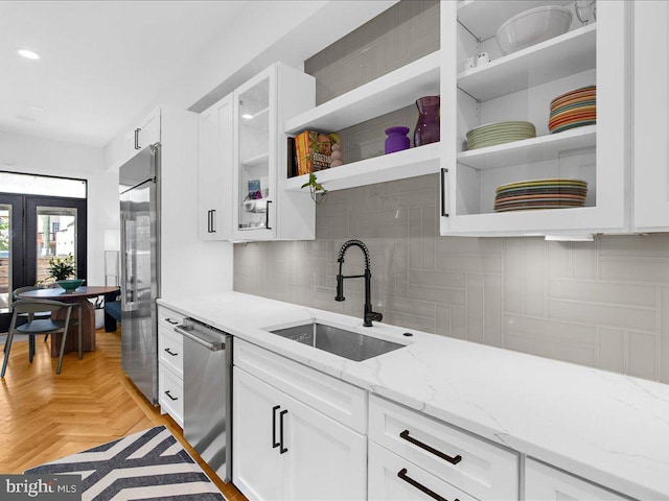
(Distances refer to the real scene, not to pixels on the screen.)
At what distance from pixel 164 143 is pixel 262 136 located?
961 mm

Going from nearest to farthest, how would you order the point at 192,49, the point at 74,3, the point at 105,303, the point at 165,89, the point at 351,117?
the point at 351,117 → the point at 74,3 → the point at 192,49 → the point at 165,89 → the point at 105,303

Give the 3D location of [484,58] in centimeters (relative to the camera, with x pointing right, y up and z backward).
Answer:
(52, 66, -127)

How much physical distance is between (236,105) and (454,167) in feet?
5.69

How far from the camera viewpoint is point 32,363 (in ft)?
13.0

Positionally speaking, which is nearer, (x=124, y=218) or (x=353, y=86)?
(x=353, y=86)

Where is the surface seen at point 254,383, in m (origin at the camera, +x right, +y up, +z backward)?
(-0.36, -0.61, -1.68)

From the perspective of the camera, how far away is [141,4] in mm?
2475

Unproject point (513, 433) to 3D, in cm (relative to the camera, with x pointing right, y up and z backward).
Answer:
(40, -41, -82)

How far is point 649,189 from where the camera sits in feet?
2.86

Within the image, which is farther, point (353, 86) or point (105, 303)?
point (105, 303)

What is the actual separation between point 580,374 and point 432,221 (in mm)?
833

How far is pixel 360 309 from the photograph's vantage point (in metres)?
2.07

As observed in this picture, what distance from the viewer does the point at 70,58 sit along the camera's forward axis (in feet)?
10.4

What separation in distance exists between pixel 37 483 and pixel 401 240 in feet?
7.75

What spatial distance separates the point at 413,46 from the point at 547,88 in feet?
2.81

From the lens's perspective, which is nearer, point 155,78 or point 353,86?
point 353,86

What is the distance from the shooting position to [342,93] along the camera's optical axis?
7.25ft

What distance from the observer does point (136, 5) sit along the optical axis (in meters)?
2.49

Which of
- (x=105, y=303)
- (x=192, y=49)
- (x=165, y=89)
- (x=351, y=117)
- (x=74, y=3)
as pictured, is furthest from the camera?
(x=105, y=303)

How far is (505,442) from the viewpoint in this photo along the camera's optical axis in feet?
2.71

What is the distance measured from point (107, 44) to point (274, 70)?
179 cm

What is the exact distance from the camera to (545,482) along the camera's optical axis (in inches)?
31.3
